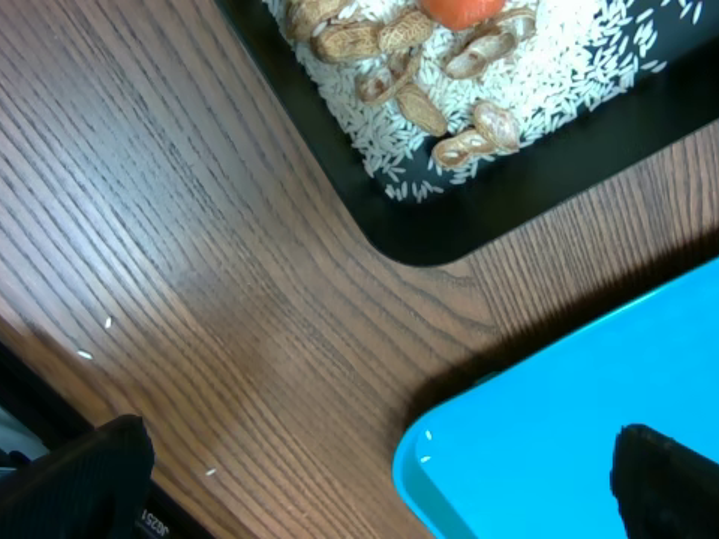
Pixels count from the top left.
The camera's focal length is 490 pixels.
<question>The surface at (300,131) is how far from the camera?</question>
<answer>17.5 centimetres, roughly.</answer>
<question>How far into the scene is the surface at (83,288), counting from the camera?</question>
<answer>Close to 21.4 centimetres.</answer>
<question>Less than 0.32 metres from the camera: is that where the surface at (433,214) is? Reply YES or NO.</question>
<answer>YES</answer>
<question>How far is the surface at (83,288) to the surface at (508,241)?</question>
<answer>Close to 18.5 centimetres.</answer>
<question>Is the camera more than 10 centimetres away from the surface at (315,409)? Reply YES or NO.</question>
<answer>YES</answer>
